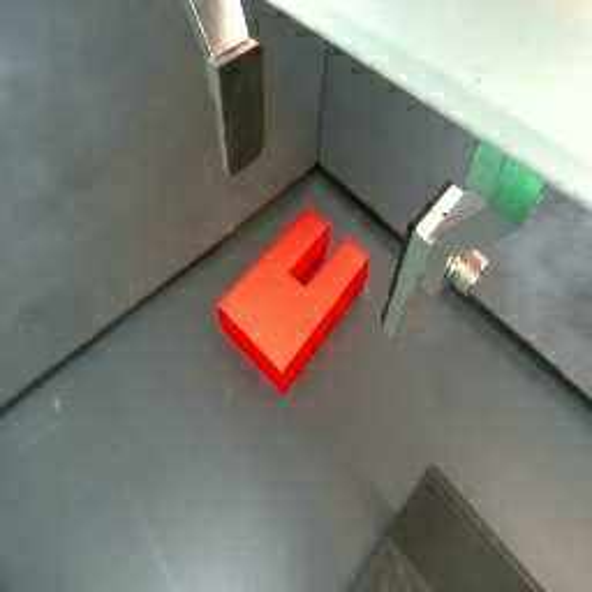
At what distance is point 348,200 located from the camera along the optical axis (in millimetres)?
340

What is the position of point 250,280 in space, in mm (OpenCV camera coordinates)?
(-28, -10, 265)

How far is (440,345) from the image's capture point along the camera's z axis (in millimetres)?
268

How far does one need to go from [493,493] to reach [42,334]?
0.995ft

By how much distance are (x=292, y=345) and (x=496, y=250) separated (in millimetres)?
163

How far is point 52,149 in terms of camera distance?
0.24 meters

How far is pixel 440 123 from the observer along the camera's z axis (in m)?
0.29

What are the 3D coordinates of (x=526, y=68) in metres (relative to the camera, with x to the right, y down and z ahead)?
(0.040, -0.029, 0.060)

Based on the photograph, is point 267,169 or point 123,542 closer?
point 123,542

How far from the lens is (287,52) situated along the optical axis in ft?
1.07

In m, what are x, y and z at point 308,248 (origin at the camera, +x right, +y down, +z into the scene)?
(0.015, -0.029, 0.281)

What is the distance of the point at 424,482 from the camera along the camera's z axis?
0.19 m

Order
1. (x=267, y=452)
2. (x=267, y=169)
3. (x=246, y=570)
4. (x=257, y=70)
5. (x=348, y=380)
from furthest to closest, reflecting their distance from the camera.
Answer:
(x=267, y=169)
(x=348, y=380)
(x=267, y=452)
(x=246, y=570)
(x=257, y=70)

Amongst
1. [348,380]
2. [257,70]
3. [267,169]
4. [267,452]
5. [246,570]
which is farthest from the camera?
[267,169]

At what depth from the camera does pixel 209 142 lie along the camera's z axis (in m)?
0.30

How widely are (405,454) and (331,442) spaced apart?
0.05 metres

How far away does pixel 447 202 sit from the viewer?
4.34 inches

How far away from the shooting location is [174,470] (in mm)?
225

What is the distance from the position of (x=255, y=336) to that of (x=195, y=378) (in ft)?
0.17

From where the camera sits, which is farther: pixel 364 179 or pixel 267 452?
pixel 364 179

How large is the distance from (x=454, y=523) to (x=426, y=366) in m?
0.09

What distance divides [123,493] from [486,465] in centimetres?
22.6

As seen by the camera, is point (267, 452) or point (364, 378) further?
point (364, 378)
